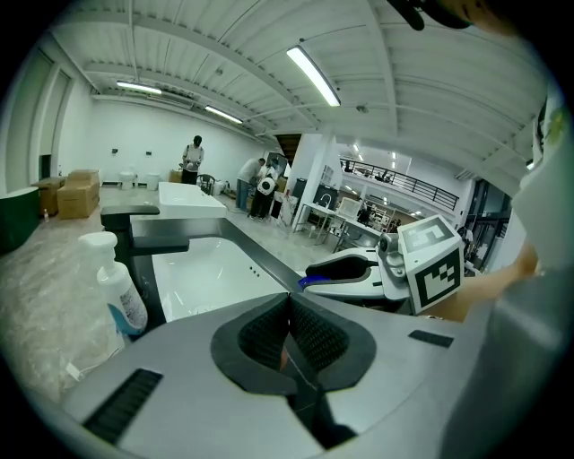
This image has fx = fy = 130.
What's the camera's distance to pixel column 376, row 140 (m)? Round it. Around 2.50 m
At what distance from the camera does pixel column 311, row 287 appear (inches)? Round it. Around 7 in
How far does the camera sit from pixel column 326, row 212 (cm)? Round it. Around 290 cm
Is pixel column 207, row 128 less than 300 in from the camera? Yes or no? Yes
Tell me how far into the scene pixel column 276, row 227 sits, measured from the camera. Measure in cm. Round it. Around 333 cm
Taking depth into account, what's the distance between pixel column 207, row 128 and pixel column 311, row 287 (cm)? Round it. Around 553 cm
